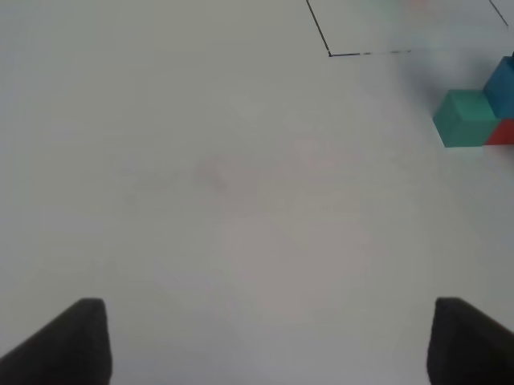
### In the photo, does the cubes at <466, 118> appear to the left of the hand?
no

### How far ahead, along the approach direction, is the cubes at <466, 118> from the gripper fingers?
342 millimetres

